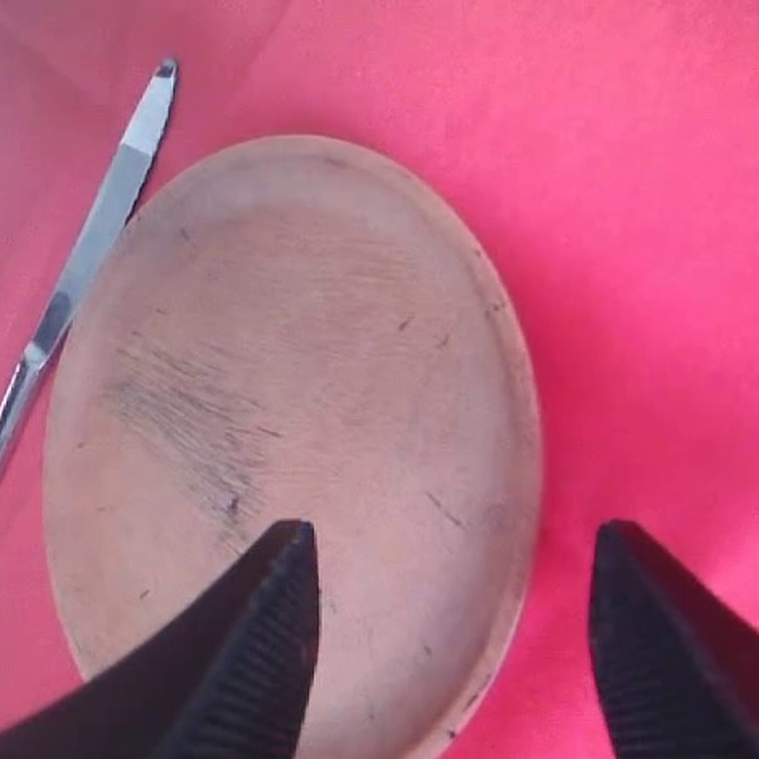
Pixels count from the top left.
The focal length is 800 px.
I need to move sideways to line up with the fabric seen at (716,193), and the move is 1.8 inches to the right.
The brown plate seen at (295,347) is located 3.3 inches from the end effector's fingertips.
The TCP, moving up or down in the tool frame to center on the fabric, needs to go 2.0 inches up.
The axial distance from the jaws to the knife is 5.4 inches.
According to the wrist camera, the knife sits relative to the claw's center line at 1.8 inches up.
To line the gripper up with the knife, it needs to move 3.6 inches to the left.
